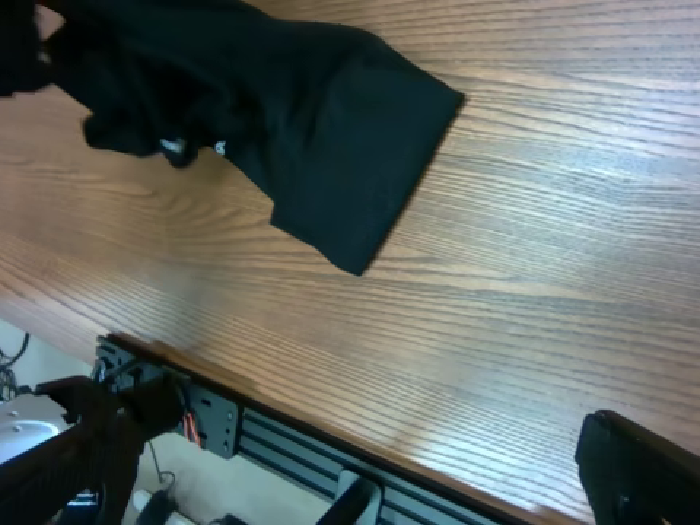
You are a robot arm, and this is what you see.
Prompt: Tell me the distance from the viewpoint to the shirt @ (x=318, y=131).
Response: 435 mm

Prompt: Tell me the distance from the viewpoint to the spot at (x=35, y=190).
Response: 708 mm

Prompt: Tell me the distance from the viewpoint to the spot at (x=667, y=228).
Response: 338 mm

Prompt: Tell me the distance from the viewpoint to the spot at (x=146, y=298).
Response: 605 mm

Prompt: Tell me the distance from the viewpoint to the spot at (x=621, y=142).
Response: 347 mm

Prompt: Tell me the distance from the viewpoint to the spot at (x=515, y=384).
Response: 399 mm

